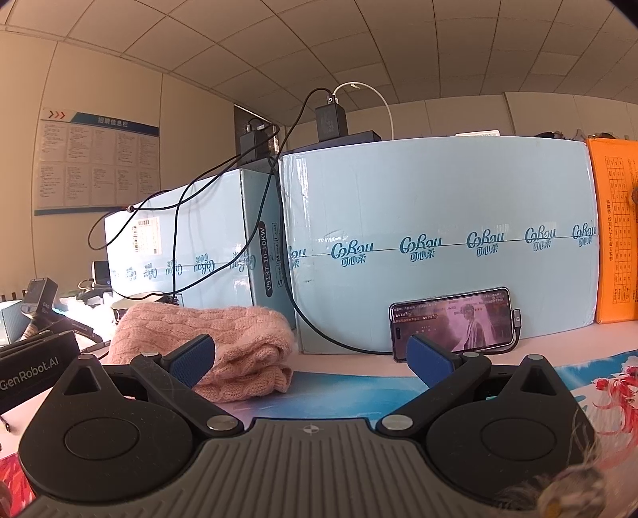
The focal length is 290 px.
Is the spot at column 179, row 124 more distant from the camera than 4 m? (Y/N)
N
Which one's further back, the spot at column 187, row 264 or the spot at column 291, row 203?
The spot at column 187, row 264
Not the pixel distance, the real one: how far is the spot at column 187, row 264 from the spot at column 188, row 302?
0.07 m
